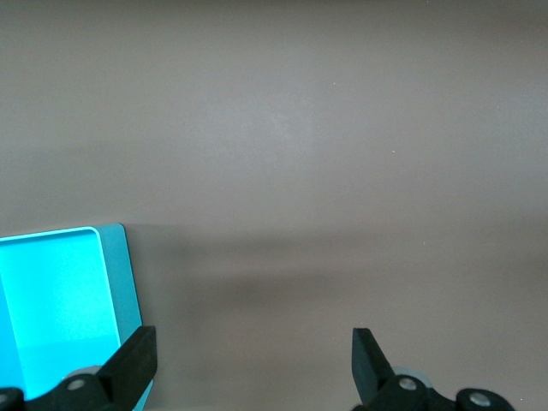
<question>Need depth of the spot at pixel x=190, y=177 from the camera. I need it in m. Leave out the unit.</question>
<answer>0.57</answer>
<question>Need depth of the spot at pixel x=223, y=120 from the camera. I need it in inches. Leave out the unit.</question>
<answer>22</answer>
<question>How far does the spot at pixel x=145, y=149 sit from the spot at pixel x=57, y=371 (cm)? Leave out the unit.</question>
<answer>43</answer>
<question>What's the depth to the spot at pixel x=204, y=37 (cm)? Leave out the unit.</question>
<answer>54</answer>
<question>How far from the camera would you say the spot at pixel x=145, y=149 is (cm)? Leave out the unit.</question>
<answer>56</answer>
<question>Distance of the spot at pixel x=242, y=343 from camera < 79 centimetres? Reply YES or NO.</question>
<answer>YES</answer>
